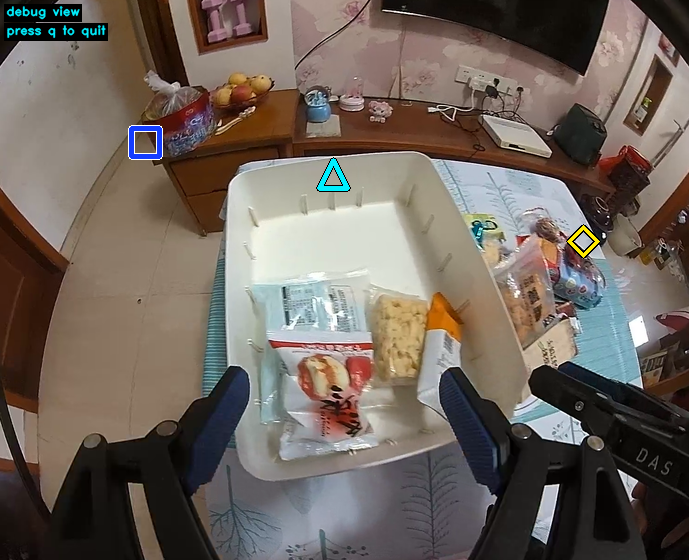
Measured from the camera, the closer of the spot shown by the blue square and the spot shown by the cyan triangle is the spot shown by the cyan triangle.
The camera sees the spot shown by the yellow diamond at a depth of 396 mm.
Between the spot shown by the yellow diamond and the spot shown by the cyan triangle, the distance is 461 mm.
